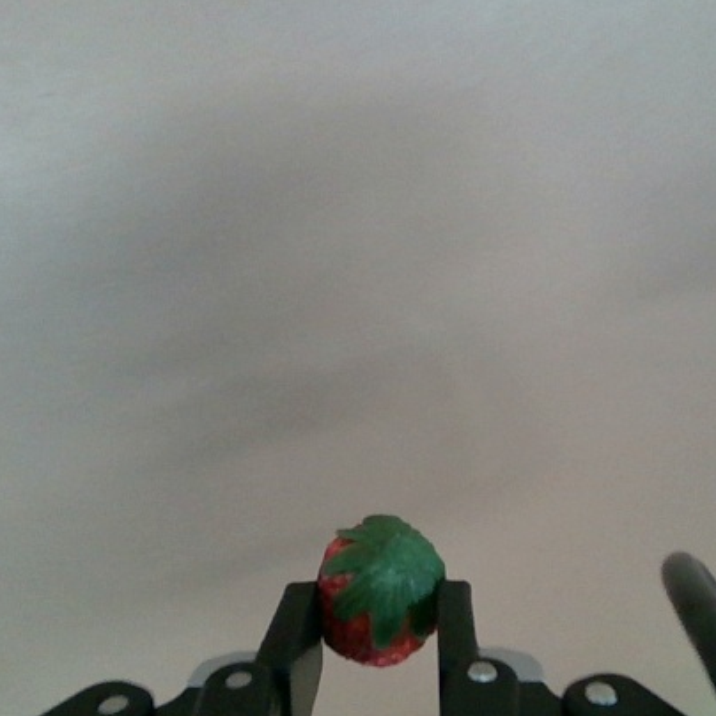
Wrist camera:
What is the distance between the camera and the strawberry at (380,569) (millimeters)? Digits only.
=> 145
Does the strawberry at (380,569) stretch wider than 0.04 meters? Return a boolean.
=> false
